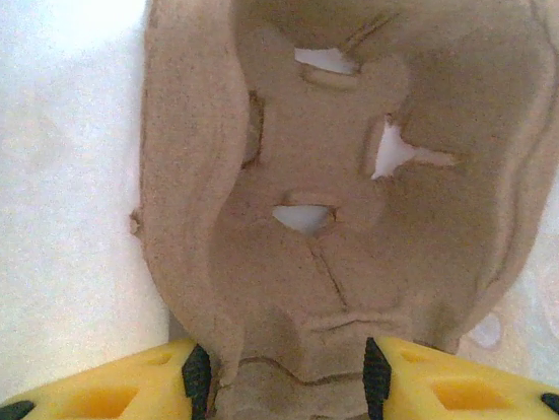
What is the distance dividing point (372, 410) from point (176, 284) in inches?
2.05

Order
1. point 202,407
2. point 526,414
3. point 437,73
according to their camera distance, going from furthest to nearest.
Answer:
point 437,73 → point 202,407 → point 526,414

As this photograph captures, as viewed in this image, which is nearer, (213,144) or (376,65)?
(213,144)

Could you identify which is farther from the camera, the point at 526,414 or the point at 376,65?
the point at 376,65

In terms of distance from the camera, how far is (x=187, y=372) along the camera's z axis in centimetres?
7.6

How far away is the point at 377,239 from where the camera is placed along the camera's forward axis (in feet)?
0.407

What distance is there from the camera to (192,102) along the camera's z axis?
6.7 cm

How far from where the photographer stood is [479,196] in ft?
0.351

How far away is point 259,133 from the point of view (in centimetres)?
11.0

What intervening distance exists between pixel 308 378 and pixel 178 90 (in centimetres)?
7.5

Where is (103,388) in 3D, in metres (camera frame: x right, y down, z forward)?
(-0.031, 0.032, 0.070)

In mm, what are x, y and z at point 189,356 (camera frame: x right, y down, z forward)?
(-18, 29, 79)

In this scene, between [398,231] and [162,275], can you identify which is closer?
[162,275]

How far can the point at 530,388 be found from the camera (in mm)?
66

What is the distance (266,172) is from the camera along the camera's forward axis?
11.3 centimetres

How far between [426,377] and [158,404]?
0.046 m

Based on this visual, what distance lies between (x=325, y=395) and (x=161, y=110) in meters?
0.080

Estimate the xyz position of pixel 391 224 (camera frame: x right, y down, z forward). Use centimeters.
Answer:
(3.5, 0.5, 12.6)

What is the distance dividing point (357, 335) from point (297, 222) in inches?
1.48

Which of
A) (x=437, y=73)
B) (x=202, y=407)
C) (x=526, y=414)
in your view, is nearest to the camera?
(x=526, y=414)

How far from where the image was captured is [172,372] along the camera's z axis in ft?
0.238

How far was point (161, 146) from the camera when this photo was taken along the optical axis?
67 mm

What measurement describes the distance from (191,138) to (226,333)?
39 millimetres
